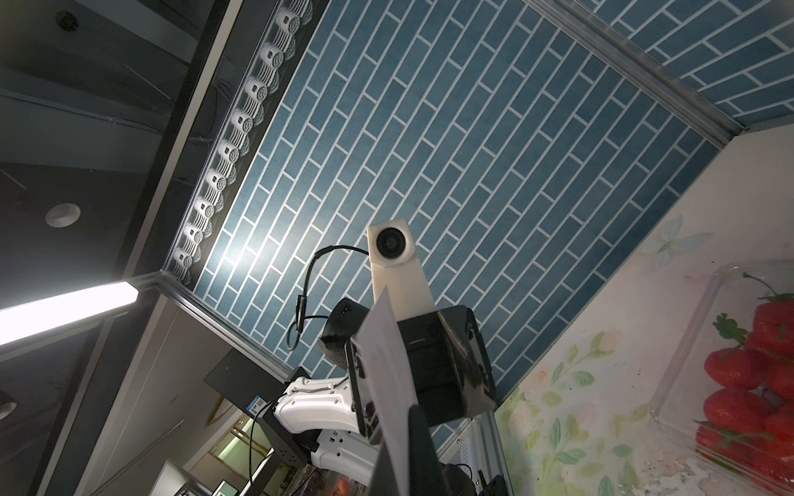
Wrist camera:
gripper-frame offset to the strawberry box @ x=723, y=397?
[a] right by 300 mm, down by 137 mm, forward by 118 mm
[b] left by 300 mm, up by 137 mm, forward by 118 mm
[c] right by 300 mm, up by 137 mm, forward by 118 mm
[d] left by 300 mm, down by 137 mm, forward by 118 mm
a
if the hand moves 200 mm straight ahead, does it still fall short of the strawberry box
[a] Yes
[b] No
b
